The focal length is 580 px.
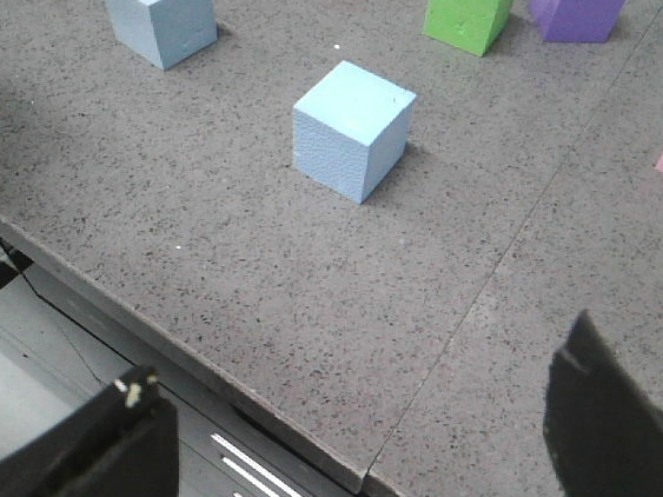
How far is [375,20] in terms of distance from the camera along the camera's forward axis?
536mm

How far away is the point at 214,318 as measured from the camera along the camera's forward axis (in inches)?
13.82

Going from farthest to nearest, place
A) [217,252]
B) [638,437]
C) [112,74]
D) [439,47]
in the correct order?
[439,47]
[112,74]
[217,252]
[638,437]

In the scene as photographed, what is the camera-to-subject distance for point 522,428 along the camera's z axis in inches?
12.69

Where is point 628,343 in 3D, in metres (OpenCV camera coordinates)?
(0.183, 0.058, 0.356)

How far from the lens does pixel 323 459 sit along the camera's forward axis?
32.1cm

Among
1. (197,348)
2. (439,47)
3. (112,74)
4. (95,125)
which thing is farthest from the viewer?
(439,47)

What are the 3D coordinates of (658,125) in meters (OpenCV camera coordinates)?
(0.269, -0.101, 0.474)

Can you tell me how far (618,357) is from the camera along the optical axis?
0.350 metres

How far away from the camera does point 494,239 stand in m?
0.397

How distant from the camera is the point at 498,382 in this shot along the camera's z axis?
0.337m

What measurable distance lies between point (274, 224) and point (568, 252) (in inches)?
7.90

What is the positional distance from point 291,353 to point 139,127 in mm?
218

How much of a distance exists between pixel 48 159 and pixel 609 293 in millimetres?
393

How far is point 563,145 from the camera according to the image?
455 millimetres

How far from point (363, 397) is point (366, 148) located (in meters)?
0.151

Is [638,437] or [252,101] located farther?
[252,101]

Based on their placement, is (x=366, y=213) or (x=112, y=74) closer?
(x=366, y=213)

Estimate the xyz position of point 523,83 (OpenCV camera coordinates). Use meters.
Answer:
(0.165, -0.142, 0.496)

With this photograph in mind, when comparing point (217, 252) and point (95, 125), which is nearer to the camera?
point (217, 252)

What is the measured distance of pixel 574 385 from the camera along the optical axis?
0.101 metres

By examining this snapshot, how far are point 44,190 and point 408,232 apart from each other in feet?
0.815

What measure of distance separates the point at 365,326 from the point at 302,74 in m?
0.239
